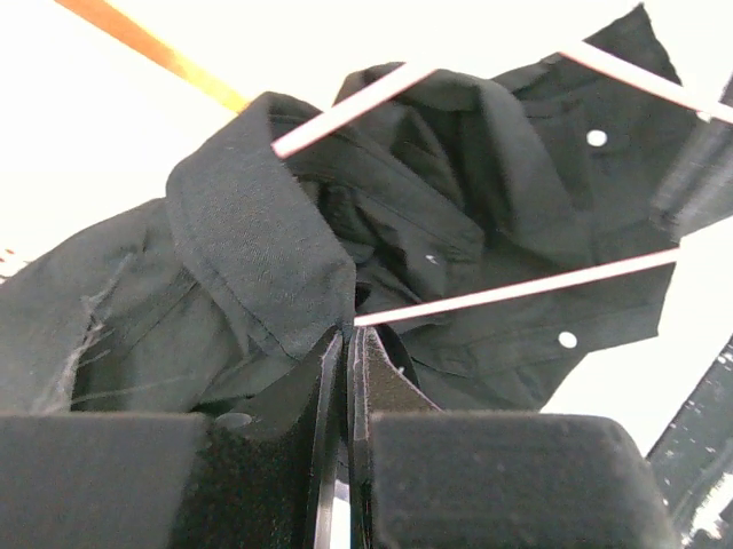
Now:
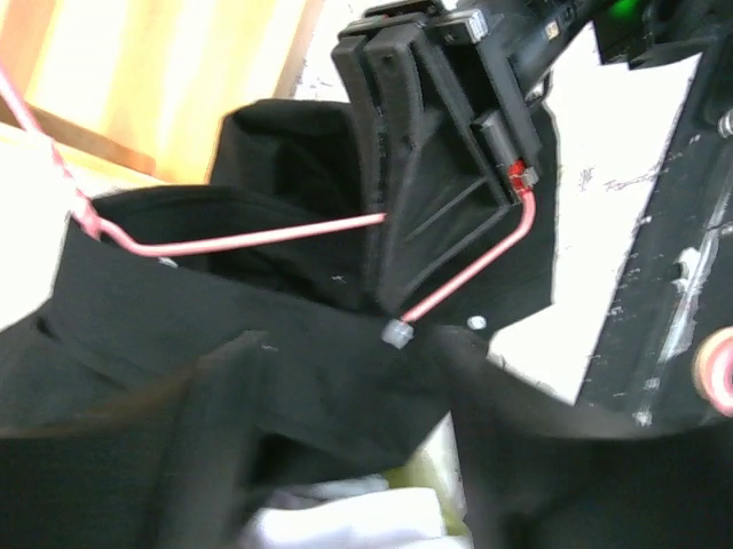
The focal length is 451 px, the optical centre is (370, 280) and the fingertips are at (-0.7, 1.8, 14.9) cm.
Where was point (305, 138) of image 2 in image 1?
[429, 112]
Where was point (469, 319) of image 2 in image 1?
[560, 334]
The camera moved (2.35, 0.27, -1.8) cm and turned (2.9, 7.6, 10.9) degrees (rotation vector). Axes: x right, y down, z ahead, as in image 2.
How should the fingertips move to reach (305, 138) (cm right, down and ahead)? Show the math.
Same point in image 1: (429, 112)
Lens distortion: small
Corrected for the turn = (429, 112) rotated by (-2.9, -7.6, -10.9) degrees = (339, 136)
Disparity in x = 339 − 305 = 34 px
Pixels from centre = 339 − 370 = -31 px
Depth = (focal length × move right − pixels from centre × move ahead) ÷ disparity = (451 × 2.35 − (-31) × (-1.8)) ÷ 34 = (1059.85 − 55.8) ÷ 34 = 1004.05 ÷ 34 = 29.5 cm
Right of the camera = (x − centre x) × depth ÷ focal length = (305 − 370) × 29.5 ÷ 451 = -4.3 cm
Down from the camera = (y − centre y) × depth ÷ focal length = (138 − 280) × 29.5 ÷ 451 = -9.3 cm
Offset = (right, down, depth) − fingertips = (-4.3, -9.3, 29.5) − (-0.7, 1.8, 14.9) = (-3.6, -11.1, 14.6) cm
Is that point where the fingertips would close? no
